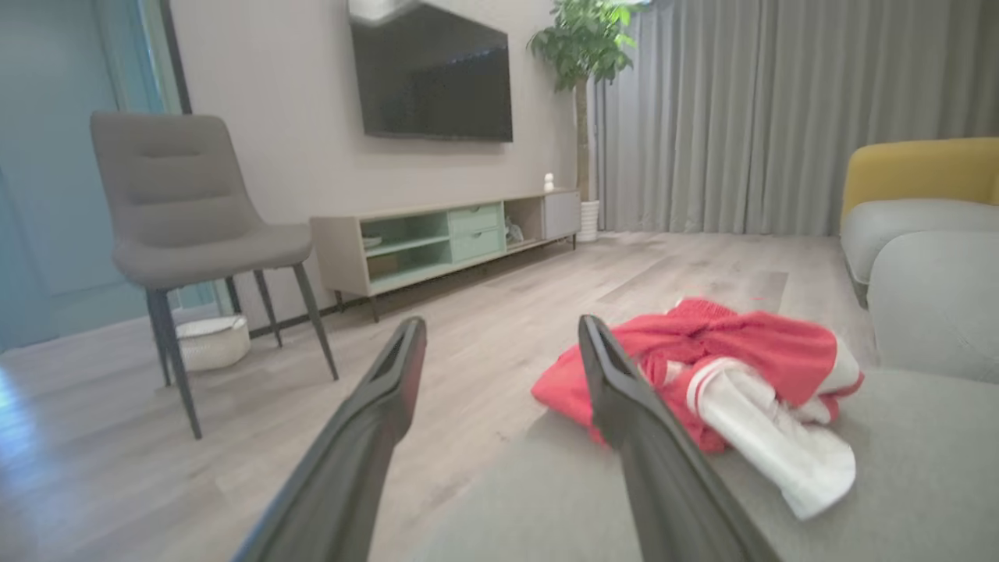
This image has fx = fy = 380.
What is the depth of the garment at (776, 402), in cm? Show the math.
True size ≈ 18.3 cm
Edges: (695, 299), (846, 491)
Size in pixels = √((846 - 695)² + (491 - 299)²) = 244 px
Distance = focal length × true size / size in pixels = 380 × 18.3 / 244 = 28.5 cm
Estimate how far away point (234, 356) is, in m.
1.466
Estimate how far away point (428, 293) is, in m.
2.247
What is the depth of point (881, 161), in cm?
209.8
